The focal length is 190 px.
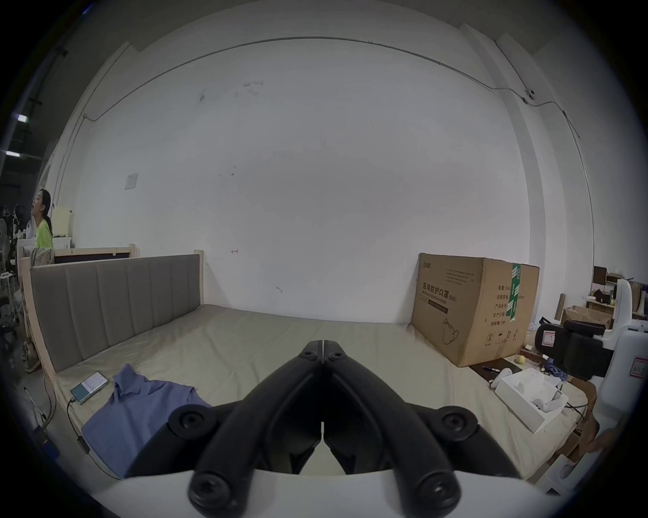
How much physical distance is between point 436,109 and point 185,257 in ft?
7.39

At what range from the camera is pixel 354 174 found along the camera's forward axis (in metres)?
1.19

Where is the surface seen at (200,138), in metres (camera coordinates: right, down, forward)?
(-1.040, -1.016, 1.179)

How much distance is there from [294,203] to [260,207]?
238mm

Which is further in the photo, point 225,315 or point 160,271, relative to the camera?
point 225,315

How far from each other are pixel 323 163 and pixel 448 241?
1.04m

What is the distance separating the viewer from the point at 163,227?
1.22 metres

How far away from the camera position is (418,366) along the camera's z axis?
2.234 feet

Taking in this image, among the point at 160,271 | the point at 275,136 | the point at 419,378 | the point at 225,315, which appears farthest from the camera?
the point at 275,136

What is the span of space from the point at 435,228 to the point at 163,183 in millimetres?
2227

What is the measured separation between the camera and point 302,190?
3.934ft

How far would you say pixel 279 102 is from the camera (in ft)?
3.82

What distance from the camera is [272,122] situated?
1175 mm

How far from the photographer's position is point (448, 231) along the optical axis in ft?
3.93

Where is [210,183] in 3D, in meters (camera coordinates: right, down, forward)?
(-0.845, -0.565, 1.199)

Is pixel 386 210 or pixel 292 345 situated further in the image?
pixel 386 210

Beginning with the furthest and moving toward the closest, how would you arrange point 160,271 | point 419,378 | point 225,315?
point 225,315
point 160,271
point 419,378

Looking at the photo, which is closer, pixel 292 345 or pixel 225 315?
pixel 292 345

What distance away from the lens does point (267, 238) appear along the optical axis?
1.22 meters

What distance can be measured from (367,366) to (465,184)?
1.47m

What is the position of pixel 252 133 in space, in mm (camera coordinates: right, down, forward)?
(-540, -950, 1180)

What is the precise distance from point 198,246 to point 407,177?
62.25 inches

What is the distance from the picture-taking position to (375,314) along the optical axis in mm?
1230
